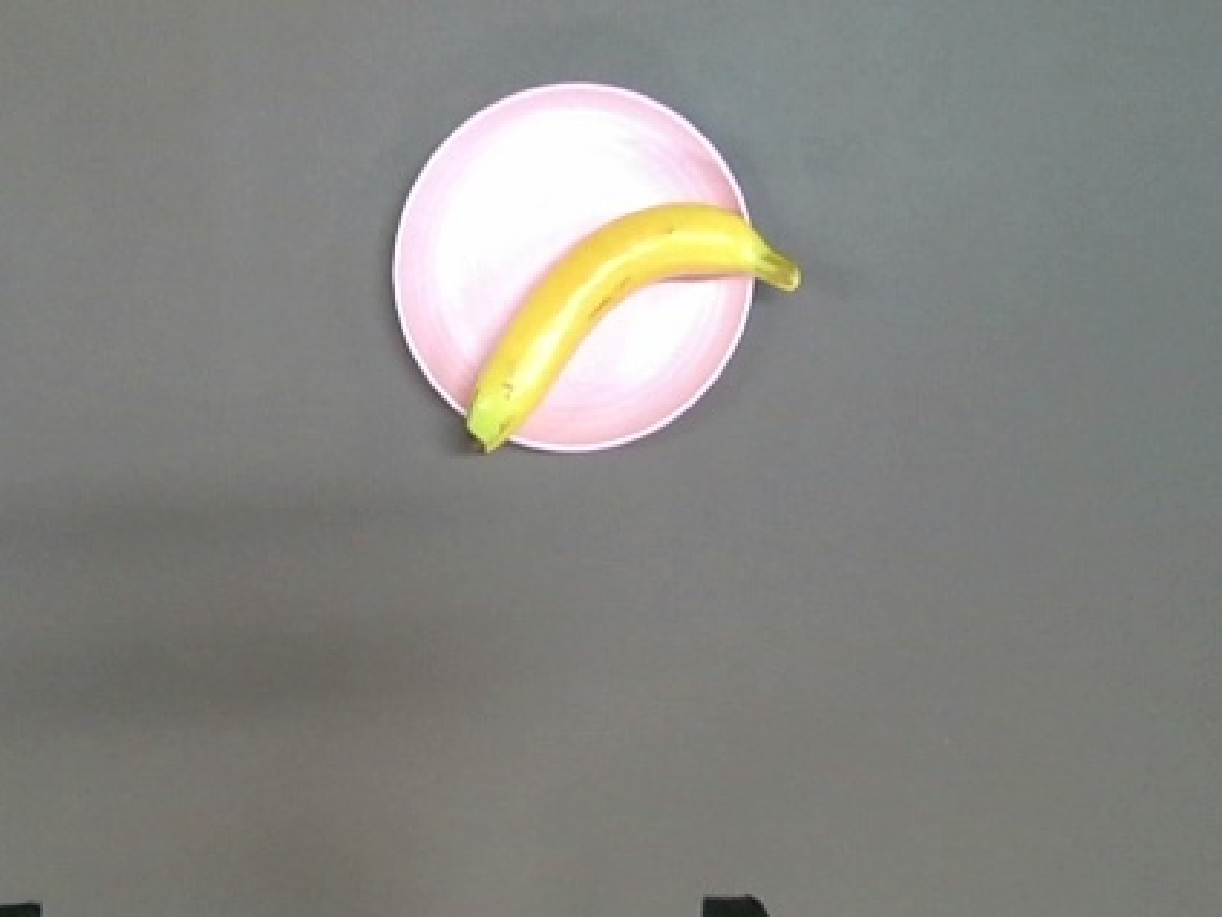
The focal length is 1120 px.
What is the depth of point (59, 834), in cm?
70.3
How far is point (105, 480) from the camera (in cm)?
66.0
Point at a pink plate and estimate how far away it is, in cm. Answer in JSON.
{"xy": [560, 160], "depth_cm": 61.5}
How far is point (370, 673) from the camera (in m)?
0.680
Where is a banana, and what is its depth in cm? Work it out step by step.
Location: (667, 240)
Endpoints: (481, 373), (754, 228)
Size in pixels = √((754 − 481)² + (373 − 228)²) = 309 px
True size ≈ 16.2 cm
Distance from the camera = focal length × true size ÷ size in pixels = 1120 × 16.2 ÷ 309 = 58.7 cm
